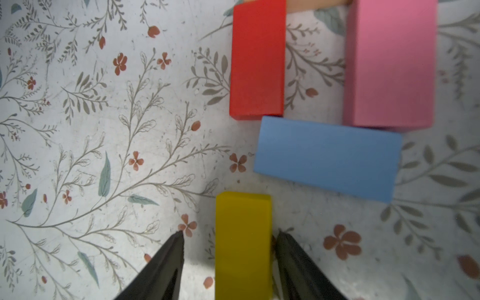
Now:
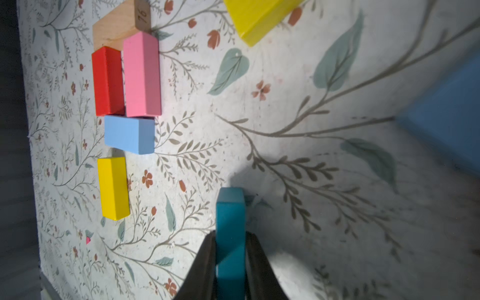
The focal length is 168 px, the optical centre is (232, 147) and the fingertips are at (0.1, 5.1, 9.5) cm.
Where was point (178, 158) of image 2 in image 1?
[458, 213]
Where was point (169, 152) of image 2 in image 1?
[428, 200]
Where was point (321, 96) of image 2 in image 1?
out of view
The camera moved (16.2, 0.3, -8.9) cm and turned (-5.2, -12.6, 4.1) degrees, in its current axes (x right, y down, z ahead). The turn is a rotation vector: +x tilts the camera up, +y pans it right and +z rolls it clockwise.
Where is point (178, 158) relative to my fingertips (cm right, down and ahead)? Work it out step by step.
In image 1: (458, 213)
Lens distortion: small
With the camera's turn undone = (458, 213) rotated by (5.2, 12.6, -4.1) degrees = (602, 197)
Shift in x = 602 − 178 = 424 px
Pixels from centre = 602 − 232 = 370 px
Depth = (focal length × move right − pixels from centre × move ahead) ÷ shift = (168 × 16.2 − 370 × (-8.9)) ÷ 424 = (2721.6 − (-3293)) ÷ 424 = 6014.6 ÷ 424 = 14.2 cm
Right of the camera = (x − centre x) × depth ÷ focal length = (178 − 232) × 14.2 ÷ 168 = -4.6 cm
Down from the camera = (y − centre y) × depth ÷ focal length = (158 − 147) × 14.2 ÷ 168 = 0.9 cm
Offset = (right, down, depth) − fingertips = (-4.6, 0.9, 14.2) − (0.1, 5.1, 9.5) = (-4.7, -4.2, 4.7) cm
Between the fingers? no
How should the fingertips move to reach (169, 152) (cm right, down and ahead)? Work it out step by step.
In image 1: (428, 200)
Lens distortion: small
With the camera's turn undone = (428, 200) rotated by (5.2, 12.6, -4.1) degrees = (544, 180)
Shift in x = 544 − 169 = 375 px
Pixels from centre = 544 − 232 = 312 px
Depth = (focal length × move right − pixels from centre × move ahead) ÷ shift = (168 × 16.2 − 312 × (-8.9)) ÷ 375 = (2721.6 − (-2776.8)) ÷ 375 = 5498.4 ÷ 375 = 14.7 cm
Right of the camera = (x − centre x) × depth ÷ focal length = (169 − 232) × 14.7 ÷ 168 = -5.5 cm
Down from the camera = (y − centre y) × depth ÷ focal length = (152 − 147) × 14.7 ÷ 168 = 0.4 cm
Offset = (right, down, depth) − fingertips = (-5.5, 0.4, 14.7) − (0.1, 5.1, 9.5) = (-5.6, -4.7, 5.2) cm
Between the fingers? no
